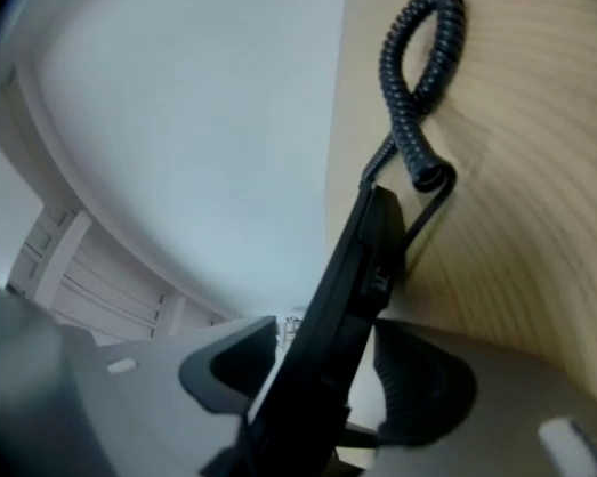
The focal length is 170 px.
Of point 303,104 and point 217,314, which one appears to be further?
point 217,314

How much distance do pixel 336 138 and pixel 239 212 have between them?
0.759 metres

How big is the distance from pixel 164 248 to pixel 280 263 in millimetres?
1087

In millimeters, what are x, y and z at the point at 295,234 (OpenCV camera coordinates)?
(-24, -28, 1179)

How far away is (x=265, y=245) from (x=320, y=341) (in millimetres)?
1251

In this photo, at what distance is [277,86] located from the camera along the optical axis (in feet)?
1.625

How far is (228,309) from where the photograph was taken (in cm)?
304.9

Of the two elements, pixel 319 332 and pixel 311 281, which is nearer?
pixel 319 332

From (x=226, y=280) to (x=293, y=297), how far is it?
0.916 meters

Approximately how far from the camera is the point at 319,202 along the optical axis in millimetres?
930

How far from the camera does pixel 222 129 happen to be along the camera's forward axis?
2.093 feet

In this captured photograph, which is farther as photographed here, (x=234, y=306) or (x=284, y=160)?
(x=234, y=306)

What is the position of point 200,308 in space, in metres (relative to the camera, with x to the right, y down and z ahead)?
(-1.864, 1.297, 2.955)

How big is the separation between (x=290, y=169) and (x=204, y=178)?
18.07 inches

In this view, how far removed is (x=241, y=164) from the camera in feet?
2.537

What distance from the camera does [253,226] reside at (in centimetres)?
113.1

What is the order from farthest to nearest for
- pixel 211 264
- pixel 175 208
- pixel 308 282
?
pixel 308 282, pixel 211 264, pixel 175 208

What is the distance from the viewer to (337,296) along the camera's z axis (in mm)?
99

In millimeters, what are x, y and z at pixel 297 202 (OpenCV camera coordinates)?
(-8, -198, 940)

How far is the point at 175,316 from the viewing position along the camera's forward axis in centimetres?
195.5

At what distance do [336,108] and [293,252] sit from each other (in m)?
1.065

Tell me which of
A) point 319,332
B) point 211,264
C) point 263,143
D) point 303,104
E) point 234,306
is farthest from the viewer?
point 234,306

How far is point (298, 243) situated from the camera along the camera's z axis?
1.269 metres
